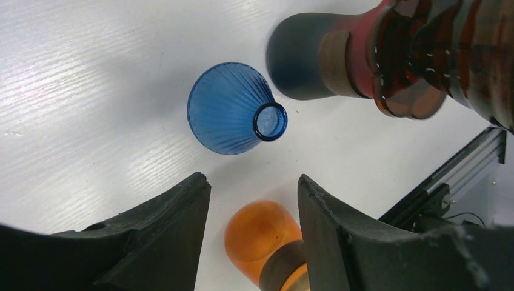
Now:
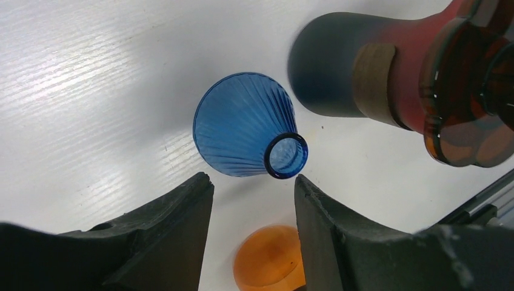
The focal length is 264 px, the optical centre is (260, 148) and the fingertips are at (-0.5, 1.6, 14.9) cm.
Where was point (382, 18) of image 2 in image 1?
[337, 14]
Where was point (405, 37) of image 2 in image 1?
[354, 25]
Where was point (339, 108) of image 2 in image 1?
[310, 90]
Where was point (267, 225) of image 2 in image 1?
[253, 201]
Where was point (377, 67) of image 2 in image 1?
[337, 48]
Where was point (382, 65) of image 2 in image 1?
[340, 46]
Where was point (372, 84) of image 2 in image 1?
[334, 62]
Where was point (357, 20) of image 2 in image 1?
[319, 17]
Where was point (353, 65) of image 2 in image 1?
[318, 50]
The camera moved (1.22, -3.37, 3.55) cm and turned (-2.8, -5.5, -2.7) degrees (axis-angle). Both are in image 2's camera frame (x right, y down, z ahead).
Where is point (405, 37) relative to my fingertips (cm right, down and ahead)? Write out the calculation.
In image 1: (354, 25)
Lens distortion: small
With the camera's turn undone = (354, 25) rotated by (2.8, 5.5, 2.7) degrees = (393, 9)
Parallax in y = 9 - 37 = -28 px
Pixels from centre = 9 - 148 = -139 px
Depth = (focal length · move down - pixels from centre · move ahead) / parallax = (264 · (-3.37) - (-139) · 3.55) / (-28) = (-889.68 - (-493.45)) / (-28) = -396.23 / (-28) = 14.2 cm
Right of the camera = (x - centre x) · depth / focal length = (405 - 260) · 14.2 / 264 = 7.8 cm
Down from the camera = (y - centre y) · depth / focal length = (37 - 148) · 14.2 / 264 = -6.0 cm
Offset = (right, down, depth) - fingertips = (7.8, -6.0, 14.2) - (-0.5, 1.6, 14.9) = (8.3, -7.6, -0.7) cm
Would closing now pinch that exact spot? no
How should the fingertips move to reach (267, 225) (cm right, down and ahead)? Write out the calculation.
In image 1: (253, 201)
Lens distortion: small
With the camera's turn undone = (253, 201) rotated by (2.8, 5.5, 2.7) degrees = (276, 188)
Parallax in y = 188 - 225 = -37 px
Pixels from centre = 188 - 148 = 40 px
Depth = (focal length · move down - pixels from centre · move ahead) / parallax = (264 · (-3.37) - 40 · 3.55) / (-37) = (-889.68 - 142) / (-37) = -1031.68 / (-37) = 27.9 cm
Right of the camera = (x - centre x) · depth / focal length = (267 - 260) · 27.9 / 264 = 0.7 cm
Down from the camera = (y - centre y) · depth / focal length = (225 - 148) · 27.9 / 264 = 8.1 cm
Offset = (right, down, depth) - fingertips = (0.7, 8.1, 27.9) - (-0.5, 1.6, 14.9) = (1.2, 6.5, 13.0) cm
Would closing now pinch that exact spot? no
